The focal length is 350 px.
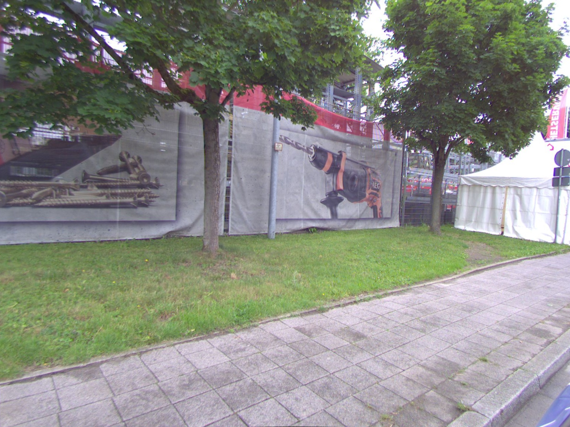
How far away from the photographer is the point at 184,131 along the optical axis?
8.54m

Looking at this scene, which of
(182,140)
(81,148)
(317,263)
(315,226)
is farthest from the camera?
(315,226)

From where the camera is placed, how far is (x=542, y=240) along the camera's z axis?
12.3m

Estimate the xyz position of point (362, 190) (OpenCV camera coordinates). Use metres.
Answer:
(2.80, -0.81, 12.71)

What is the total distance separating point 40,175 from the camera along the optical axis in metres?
6.86

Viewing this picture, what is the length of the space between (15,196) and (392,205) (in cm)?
1180

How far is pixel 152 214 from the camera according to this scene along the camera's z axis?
323 inches

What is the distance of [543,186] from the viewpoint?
12.8 meters

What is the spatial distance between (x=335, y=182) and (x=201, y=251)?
252 inches

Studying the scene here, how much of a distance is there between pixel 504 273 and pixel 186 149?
7442mm

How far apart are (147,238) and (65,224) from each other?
5.37ft

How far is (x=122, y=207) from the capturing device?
7804 millimetres

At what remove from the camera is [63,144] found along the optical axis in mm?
7015

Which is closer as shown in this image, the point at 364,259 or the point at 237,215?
the point at 364,259

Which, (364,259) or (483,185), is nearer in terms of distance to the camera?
(364,259)

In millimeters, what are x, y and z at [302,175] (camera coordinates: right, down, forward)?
(556, -1133, 10936)

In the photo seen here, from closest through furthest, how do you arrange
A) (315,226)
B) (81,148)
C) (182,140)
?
(81,148)
(182,140)
(315,226)

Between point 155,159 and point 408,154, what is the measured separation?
469 inches

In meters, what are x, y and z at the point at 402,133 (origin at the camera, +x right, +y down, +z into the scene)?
(4.19, -2.74, 12.48)

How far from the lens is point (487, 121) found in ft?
34.7

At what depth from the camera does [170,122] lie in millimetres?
8323

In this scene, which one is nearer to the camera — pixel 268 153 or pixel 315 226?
pixel 268 153

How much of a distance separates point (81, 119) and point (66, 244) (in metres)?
3.33
